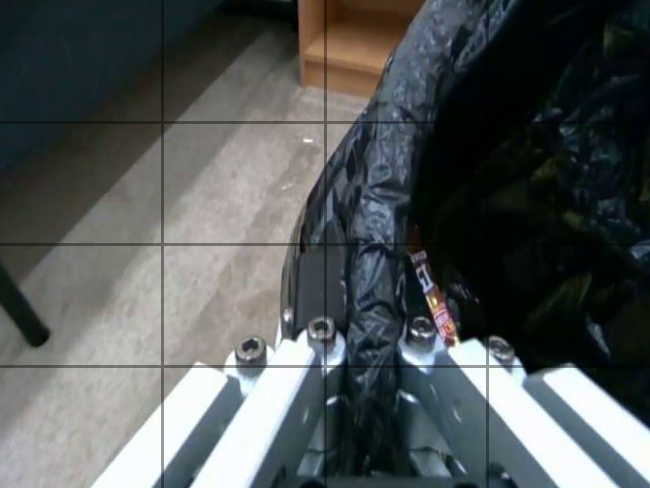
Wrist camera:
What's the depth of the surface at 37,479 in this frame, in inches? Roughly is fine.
15 in
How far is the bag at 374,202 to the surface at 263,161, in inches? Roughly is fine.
26 in
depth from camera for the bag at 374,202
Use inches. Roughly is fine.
4 in
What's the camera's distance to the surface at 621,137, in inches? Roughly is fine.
7 in
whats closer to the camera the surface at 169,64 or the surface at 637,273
the surface at 637,273
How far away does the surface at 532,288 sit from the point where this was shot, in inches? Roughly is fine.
9 in
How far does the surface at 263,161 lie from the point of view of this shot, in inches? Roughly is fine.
29 in
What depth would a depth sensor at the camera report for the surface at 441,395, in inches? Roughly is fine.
4 in
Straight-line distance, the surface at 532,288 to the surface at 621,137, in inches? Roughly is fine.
3 in
